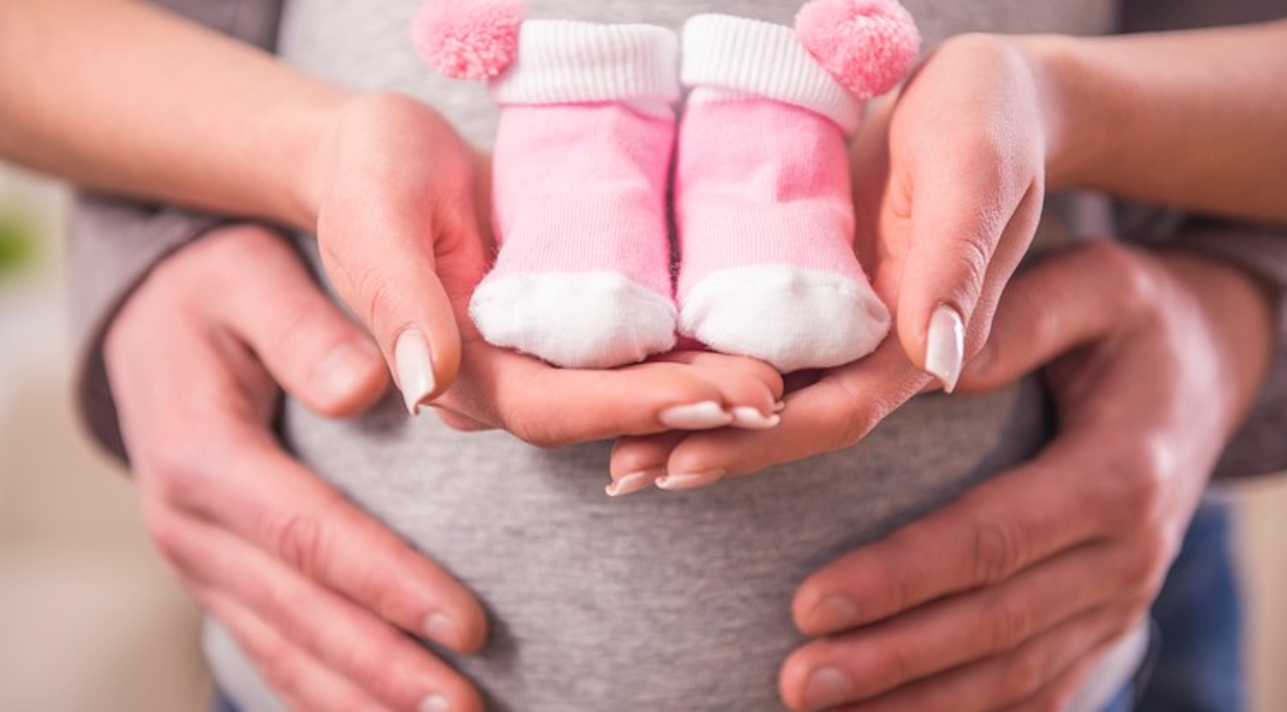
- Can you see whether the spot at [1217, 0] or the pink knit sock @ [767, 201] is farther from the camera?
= spot at [1217, 0]
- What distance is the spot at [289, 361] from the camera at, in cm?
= 51.3
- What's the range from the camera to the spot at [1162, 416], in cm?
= 53.4
